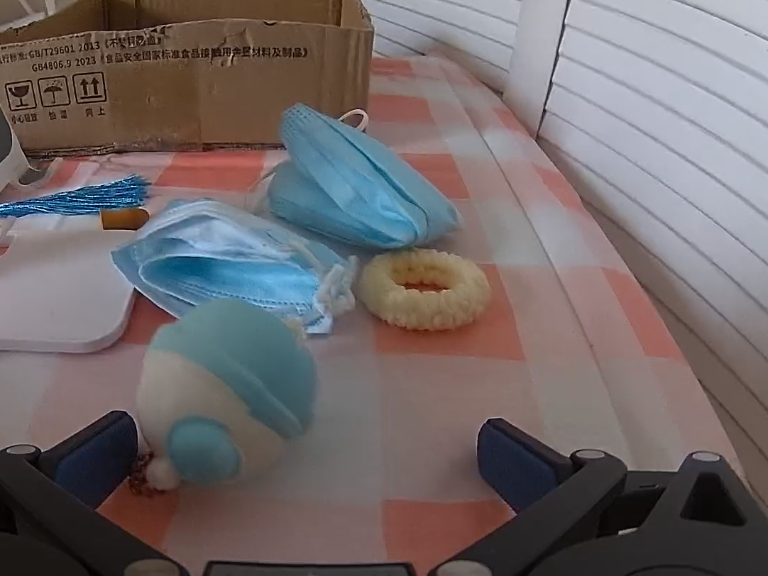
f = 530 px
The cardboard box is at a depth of 11 inches.
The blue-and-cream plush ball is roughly 2 inches across.
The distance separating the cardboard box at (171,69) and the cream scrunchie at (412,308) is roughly 8 inches.
